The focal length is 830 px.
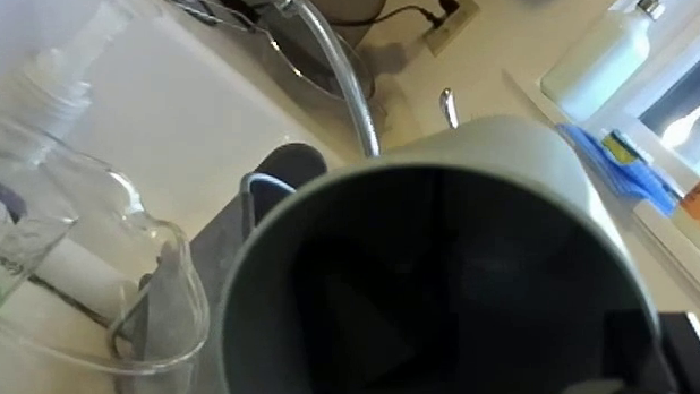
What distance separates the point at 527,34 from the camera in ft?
3.88

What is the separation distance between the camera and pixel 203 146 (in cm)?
100.2

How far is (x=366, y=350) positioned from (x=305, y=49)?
3.768 ft

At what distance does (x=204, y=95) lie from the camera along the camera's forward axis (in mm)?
991

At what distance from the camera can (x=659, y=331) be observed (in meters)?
0.15

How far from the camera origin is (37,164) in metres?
0.31

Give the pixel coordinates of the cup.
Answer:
(495, 276)

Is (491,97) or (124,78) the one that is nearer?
(124,78)

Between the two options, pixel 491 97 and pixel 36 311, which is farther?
pixel 491 97

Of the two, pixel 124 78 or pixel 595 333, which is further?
pixel 124 78

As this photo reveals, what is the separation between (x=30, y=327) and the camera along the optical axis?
401mm

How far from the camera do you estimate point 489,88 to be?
3.821ft

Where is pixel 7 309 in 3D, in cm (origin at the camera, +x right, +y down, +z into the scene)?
(-14.9, 5.1, 39.8)

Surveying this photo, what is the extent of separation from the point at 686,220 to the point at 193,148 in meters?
0.56

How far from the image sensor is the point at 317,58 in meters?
1.31

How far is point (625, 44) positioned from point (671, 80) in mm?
99

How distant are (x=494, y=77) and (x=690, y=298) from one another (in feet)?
1.94

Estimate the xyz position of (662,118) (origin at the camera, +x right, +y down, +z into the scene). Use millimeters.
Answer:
(403, -105, 1040)
